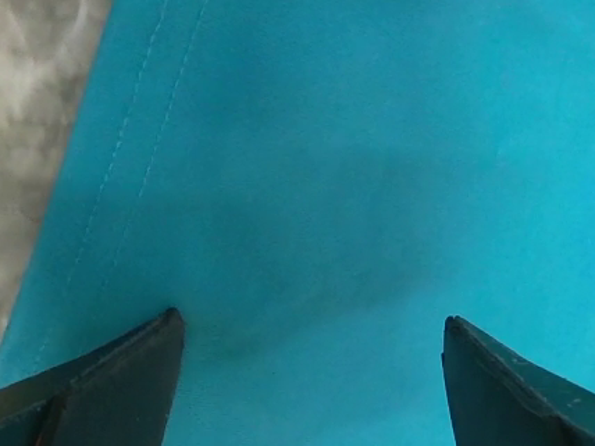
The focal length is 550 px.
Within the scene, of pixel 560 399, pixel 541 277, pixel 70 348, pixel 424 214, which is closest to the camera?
pixel 560 399

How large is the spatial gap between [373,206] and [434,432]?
104 millimetres

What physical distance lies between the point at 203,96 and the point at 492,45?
8.8cm

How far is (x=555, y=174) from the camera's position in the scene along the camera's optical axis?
0.619 ft

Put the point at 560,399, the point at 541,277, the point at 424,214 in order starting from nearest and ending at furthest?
1. the point at 560,399
2. the point at 424,214
3. the point at 541,277

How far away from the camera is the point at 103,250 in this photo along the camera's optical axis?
0.139m

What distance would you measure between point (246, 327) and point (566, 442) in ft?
0.347

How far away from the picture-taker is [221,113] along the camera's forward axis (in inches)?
5.49

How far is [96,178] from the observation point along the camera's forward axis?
0.134 m

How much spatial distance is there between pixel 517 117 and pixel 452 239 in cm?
4.5

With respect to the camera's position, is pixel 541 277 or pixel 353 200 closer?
pixel 353 200

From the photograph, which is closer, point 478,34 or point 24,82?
point 24,82

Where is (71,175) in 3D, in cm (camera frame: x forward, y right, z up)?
(13.2, -5.3, 1.1)

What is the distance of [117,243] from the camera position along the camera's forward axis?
140 millimetres

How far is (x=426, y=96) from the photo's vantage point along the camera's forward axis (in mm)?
160

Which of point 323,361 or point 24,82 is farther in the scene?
point 323,361

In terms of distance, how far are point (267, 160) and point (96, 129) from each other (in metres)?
0.042

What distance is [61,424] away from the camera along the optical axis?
8.6cm

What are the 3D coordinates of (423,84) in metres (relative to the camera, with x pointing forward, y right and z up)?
(0.158, 0.036, 0.040)

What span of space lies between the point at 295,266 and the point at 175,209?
3.9 centimetres

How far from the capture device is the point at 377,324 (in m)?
0.179

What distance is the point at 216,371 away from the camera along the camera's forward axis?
16.2 centimetres

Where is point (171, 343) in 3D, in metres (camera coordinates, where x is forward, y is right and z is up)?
(0.141, -0.032, -0.031)
